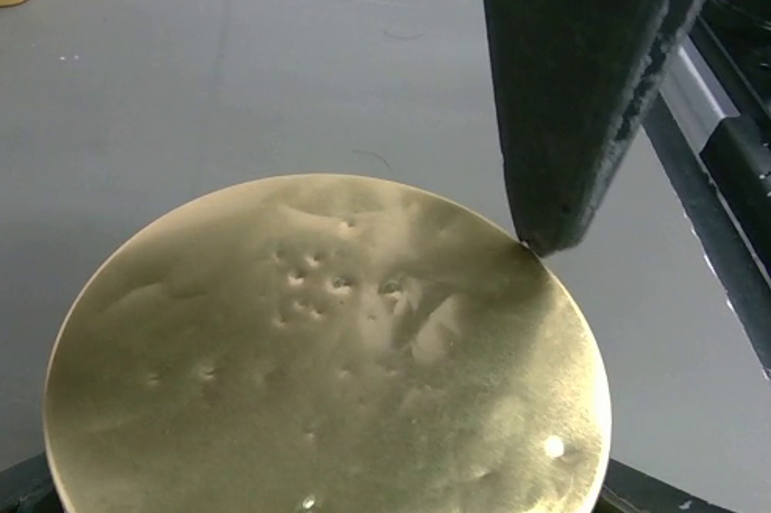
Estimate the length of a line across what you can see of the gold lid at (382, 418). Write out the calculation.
True size ~ 7.8 cm
Opposite edges: (46, 418), (609, 418)
Apparent size = 609 - 46 = 563 px
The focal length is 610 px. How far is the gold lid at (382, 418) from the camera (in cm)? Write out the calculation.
Depth = focal length * true size / apparent size = 610 * 7.8 / 563 = 8.5 cm
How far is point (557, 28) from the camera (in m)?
0.084
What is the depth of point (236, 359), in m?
0.088
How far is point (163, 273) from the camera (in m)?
0.097
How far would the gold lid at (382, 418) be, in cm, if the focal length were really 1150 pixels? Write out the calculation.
Depth = focal length * true size / apparent size = 1150 * 7.8 / 563 = 15.9 cm
